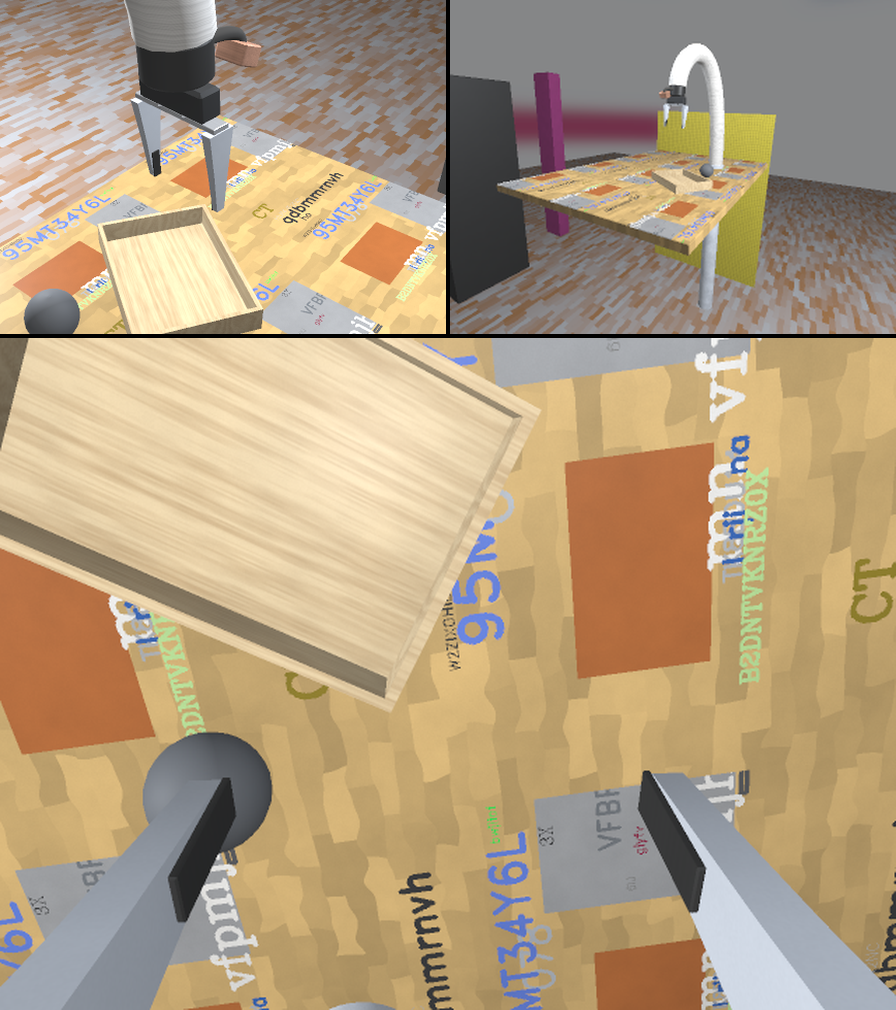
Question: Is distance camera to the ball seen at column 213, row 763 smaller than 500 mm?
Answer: yes

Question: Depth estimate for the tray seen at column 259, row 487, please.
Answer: 332 mm

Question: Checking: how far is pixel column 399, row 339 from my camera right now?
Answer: 283 mm

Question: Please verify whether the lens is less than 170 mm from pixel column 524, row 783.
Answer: no

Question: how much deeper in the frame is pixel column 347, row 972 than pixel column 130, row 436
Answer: 127 mm

